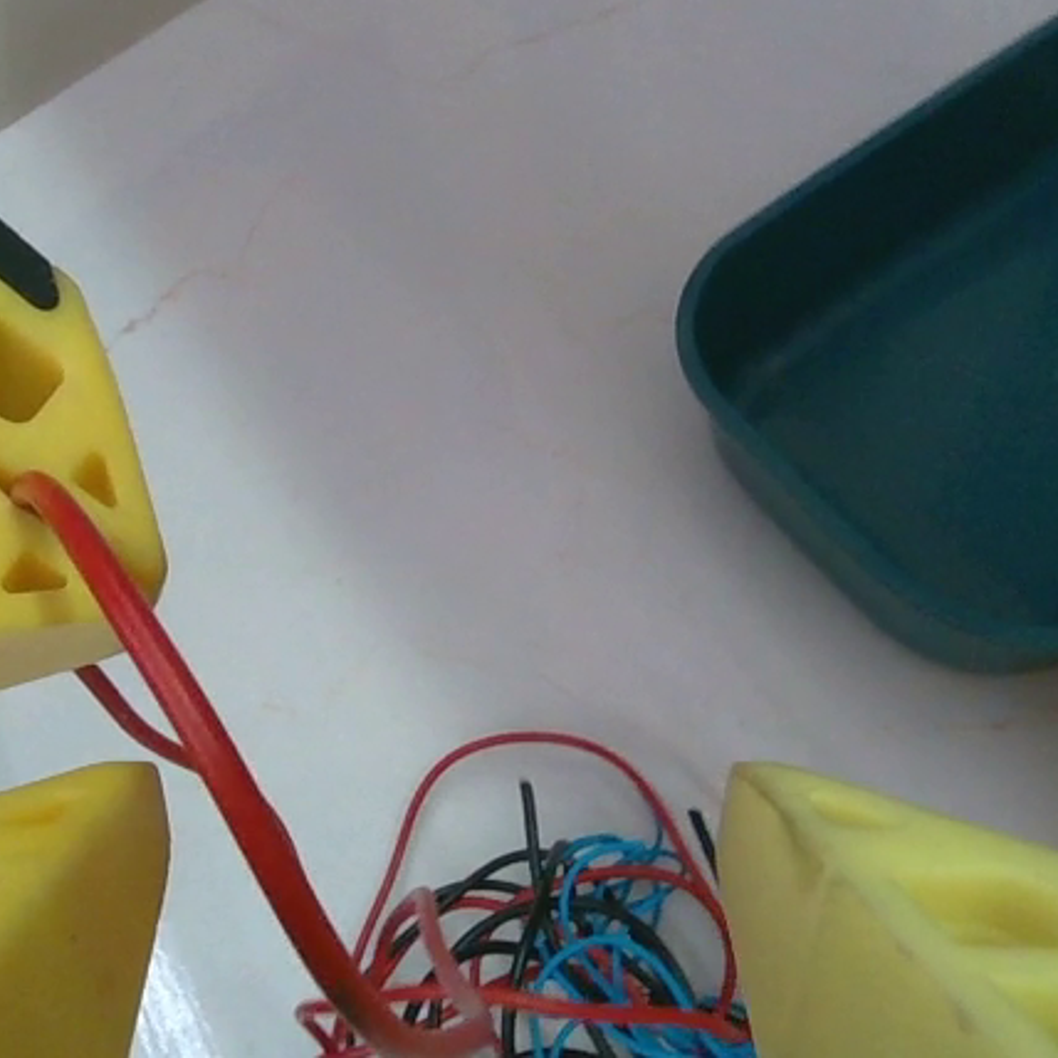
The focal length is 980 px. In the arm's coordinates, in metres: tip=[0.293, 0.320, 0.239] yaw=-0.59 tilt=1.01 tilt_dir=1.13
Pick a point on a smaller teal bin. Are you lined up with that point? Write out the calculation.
Smaller teal bin: pixel (955, 354)
Going straight down, the gripper lands at: (609, 956)
Gap right in the image ~ 0.136 m
Gap up in the image ~ 0.190 m
Image right, in the arm's axes = (cos(yaw), sin(yaw)) = (cos(-0.59), sin(-0.59)) = (0.831, -0.556)
Image up, in the arm's axes = (-sin(yaw), cos(yaw)) = (0.556, 0.831)
Move = gap right * image right + gap up * image up = 0.136 * (0.831, -0.556) + 0.190 * (0.556, 0.831) = (0.219, 0.082) m
Target = tip + move = (0.293, 0.320) + (0.219, 0.082) = (0.512, 0.402) m
Distance to move = sqrt(0.219**2 + 0.082**2) = 0.234 m
Lined up (within 0.02 m)? 0.234 >= 0.02, so no
